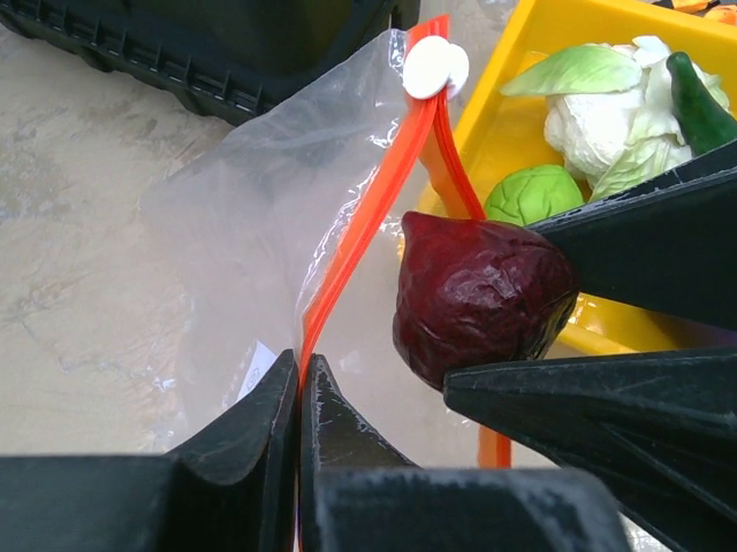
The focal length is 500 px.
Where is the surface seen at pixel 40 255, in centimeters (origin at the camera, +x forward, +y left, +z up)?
(41.2, 28.8, 1.8)

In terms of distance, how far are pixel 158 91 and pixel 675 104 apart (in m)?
0.409

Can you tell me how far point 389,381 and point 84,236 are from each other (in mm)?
290

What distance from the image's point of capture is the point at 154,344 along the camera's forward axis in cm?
38.4

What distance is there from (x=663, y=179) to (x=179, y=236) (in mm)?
363

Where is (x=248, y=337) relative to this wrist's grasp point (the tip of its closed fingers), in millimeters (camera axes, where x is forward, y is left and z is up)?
(234, 75, -23)

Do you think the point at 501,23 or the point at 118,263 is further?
the point at 501,23

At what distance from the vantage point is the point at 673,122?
313 millimetres

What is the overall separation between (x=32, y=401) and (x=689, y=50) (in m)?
0.560

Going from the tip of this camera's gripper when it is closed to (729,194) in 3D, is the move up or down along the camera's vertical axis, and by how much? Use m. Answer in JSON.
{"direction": "up", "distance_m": 0.043}

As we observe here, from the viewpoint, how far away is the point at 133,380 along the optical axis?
377mm

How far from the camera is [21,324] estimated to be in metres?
0.396

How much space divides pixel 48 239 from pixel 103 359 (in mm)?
125

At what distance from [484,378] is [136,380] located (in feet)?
1.107

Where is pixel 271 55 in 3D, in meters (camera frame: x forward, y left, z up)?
(0.277, 0.055, 0.125)

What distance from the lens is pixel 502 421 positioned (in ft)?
0.398

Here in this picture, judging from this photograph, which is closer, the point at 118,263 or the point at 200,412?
the point at 200,412

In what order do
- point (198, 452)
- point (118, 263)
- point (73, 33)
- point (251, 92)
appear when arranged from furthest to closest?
point (118, 263) > point (73, 33) > point (251, 92) > point (198, 452)

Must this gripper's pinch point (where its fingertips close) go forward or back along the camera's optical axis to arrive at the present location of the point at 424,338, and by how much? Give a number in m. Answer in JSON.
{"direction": "back", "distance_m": 0.020}

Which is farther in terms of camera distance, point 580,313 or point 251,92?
point 580,313

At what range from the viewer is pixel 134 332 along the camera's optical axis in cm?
38.7

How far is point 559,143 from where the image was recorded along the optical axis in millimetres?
346

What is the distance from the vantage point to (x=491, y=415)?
0.123 metres

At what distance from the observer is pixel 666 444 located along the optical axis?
91 mm

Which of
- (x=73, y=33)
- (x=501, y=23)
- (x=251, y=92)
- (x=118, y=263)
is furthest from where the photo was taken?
(x=501, y=23)

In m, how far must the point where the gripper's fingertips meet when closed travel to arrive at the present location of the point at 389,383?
0.226

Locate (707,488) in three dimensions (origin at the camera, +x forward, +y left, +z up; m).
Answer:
(0.090, -0.058, -0.037)
